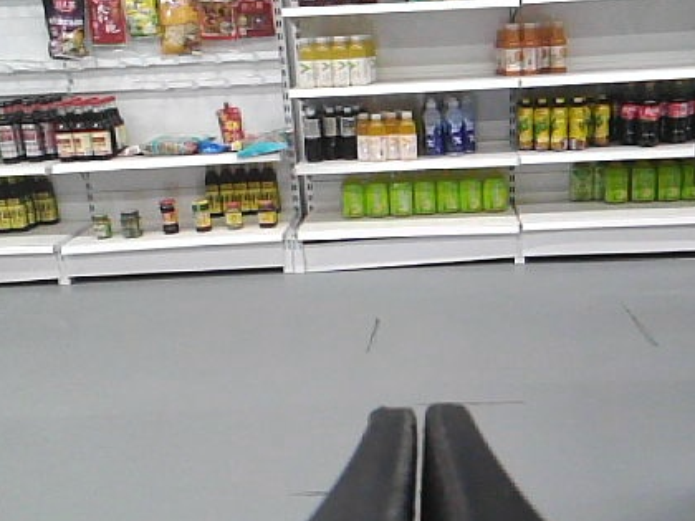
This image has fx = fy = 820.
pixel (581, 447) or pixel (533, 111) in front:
Pixel (581, 447).
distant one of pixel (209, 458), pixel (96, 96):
Pixel (96, 96).
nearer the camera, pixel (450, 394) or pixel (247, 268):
Pixel (450, 394).
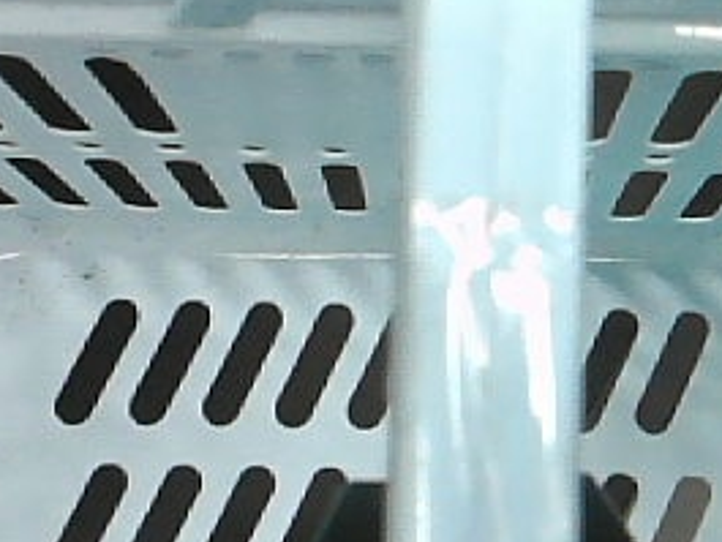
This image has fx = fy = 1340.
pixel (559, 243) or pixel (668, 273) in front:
Pixel (559, 243).
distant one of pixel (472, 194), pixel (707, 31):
Pixel (707, 31).
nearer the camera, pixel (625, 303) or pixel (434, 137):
Pixel (434, 137).
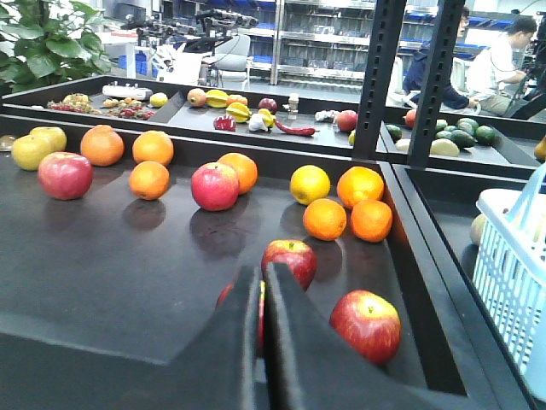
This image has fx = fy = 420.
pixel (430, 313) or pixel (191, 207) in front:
Pixel (430, 313).
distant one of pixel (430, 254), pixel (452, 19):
Pixel (452, 19).
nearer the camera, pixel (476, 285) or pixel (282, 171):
Pixel (476, 285).
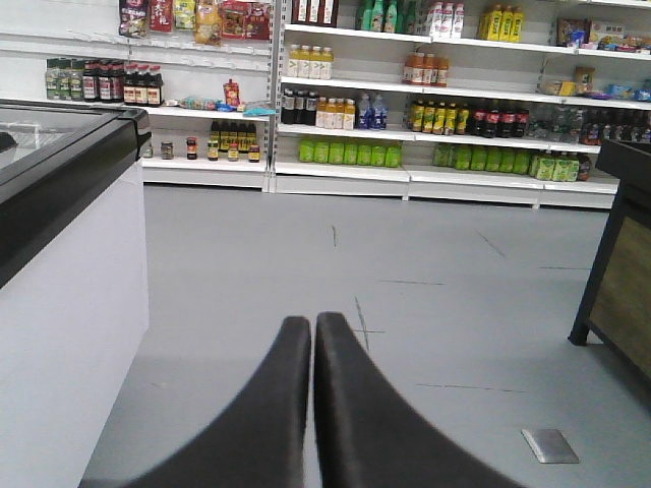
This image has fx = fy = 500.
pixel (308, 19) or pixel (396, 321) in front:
Pixel (396, 321).
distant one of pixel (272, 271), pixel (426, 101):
Pixel (426, 101).
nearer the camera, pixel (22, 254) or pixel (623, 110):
Pixel (22, 254).
